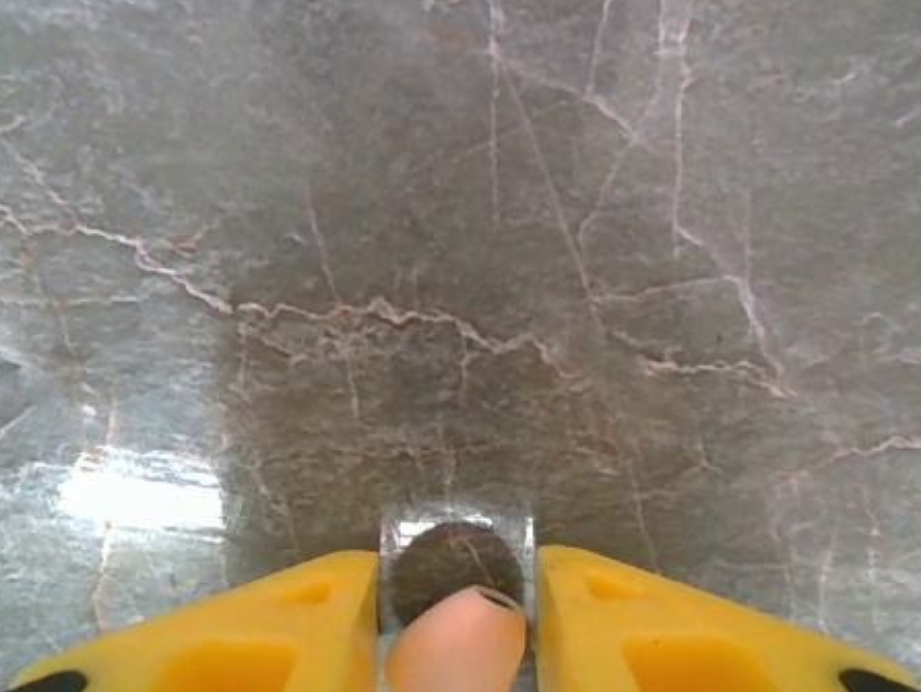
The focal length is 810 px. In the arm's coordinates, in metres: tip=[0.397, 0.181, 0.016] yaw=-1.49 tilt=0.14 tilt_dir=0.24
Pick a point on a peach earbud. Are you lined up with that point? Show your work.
Peach earbud: pixel (453, 662)
Where the gripper would land: (461, 582)
Gap right in the picture: about -0.001 m
Gap up in the picture: about -0.001 m
Picture right, in the arm's axes = (cos(yaw), sin(yaw)) = (cos(-1.49), sin(-1.49)) = (0.081, -0.997)
Picture up, in the arm's axes = (-sin(yaw), cos(yaw)) = (0.997, 0.081)
Move = gap right * picture right + gap up * picture up = -0.001 * (0.081, -0.997) + (-0.001) * (0.997, 0.081) = (-0.001, 0.001) m
New position = tip + move = (0.397, 0.181) + (-0.001, 0.001) = (0.396, 0.182) m
Distance to move = sqrt((-0.001)^2 + 0.001^2) = 0.001 m
Lined up (within 0.02 m)? 0.001 < 0.02, so yes
